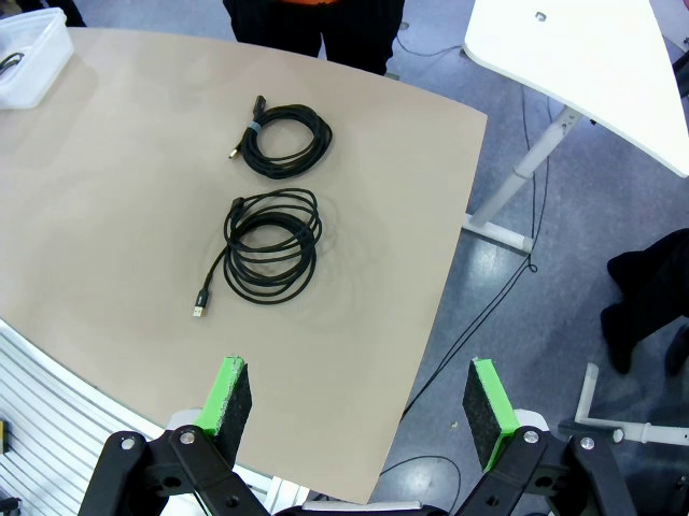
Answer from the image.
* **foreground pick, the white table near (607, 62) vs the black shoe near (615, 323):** The white table
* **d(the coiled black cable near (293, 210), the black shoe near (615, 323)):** 1453 millimeters
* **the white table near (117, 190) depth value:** 512 millimeters
